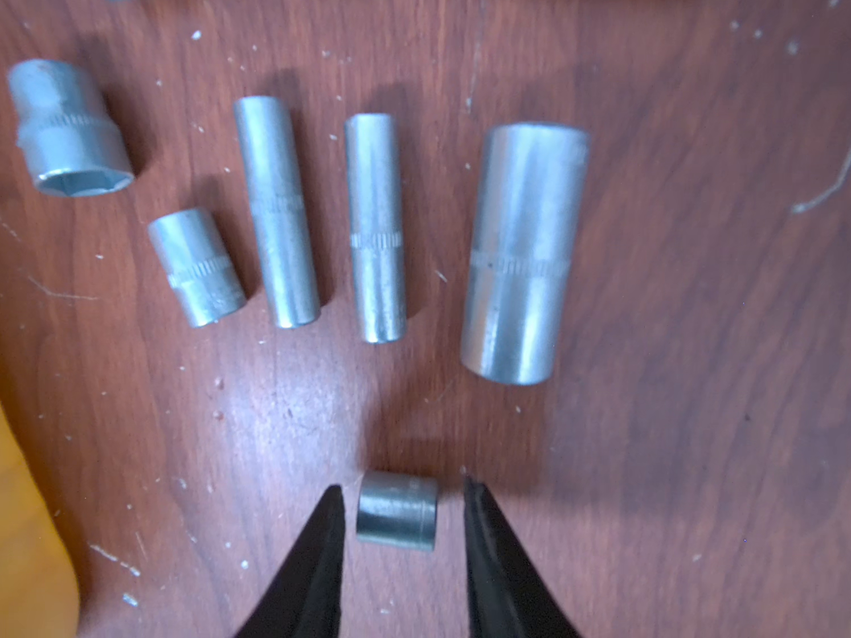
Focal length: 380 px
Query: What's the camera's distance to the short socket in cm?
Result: It's 9.5 cm away.
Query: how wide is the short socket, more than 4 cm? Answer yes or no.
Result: No.
